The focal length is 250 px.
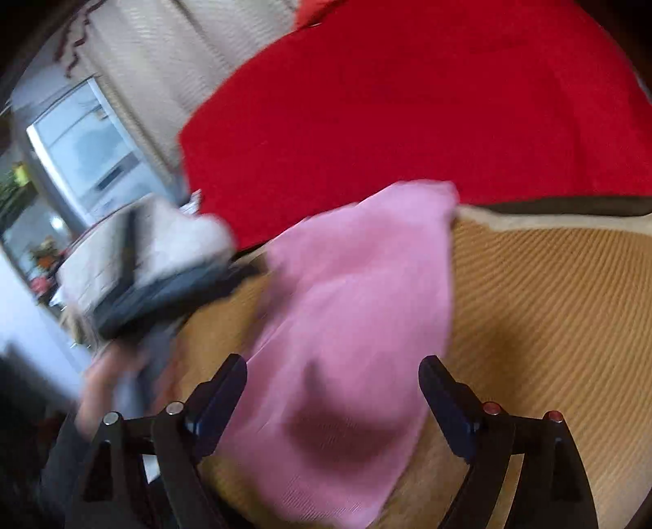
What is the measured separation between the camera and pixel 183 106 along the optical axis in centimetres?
64.5

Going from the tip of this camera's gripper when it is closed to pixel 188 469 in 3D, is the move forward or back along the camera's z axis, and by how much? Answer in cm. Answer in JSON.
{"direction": "back", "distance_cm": 8.5}

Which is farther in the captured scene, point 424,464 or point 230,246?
point 230,246

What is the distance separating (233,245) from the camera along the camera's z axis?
2.121ft

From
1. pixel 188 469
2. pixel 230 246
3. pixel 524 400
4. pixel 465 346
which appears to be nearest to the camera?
pixel 188 469

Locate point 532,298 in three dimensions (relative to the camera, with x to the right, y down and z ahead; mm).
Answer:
(205, 17, 192)

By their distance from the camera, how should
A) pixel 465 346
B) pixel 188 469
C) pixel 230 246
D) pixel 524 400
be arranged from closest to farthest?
pixel 188 469, pixel 524 400, pixel 465 346, pixel 230 246

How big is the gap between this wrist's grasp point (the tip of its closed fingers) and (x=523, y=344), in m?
0.18

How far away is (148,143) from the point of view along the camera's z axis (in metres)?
0.79

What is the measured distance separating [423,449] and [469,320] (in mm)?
126

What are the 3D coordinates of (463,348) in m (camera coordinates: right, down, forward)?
(0.121, 0.059, 0.198)

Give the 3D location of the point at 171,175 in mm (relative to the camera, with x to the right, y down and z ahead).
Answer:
(-736, -499, 934)

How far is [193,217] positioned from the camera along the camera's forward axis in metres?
0.65

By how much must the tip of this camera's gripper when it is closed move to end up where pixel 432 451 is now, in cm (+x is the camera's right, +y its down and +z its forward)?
(8.0, 9.5, 2.2)

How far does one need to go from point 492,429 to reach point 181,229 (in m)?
0.78

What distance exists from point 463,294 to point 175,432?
257 mm

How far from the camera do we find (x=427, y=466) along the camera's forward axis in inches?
5.71

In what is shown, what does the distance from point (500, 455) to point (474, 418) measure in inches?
0.76

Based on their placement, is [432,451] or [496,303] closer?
[432,451]

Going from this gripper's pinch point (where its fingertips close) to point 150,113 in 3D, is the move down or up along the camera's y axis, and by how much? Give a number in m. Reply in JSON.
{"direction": "up", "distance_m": 0.730}

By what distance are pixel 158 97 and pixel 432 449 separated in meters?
1.20

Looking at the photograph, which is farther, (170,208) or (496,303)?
(170,208)

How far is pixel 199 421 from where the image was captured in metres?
0.07

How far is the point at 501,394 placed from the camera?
156 mm

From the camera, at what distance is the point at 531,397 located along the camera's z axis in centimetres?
14.0

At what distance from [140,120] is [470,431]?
1.29m

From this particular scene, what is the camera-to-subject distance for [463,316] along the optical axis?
0.22m
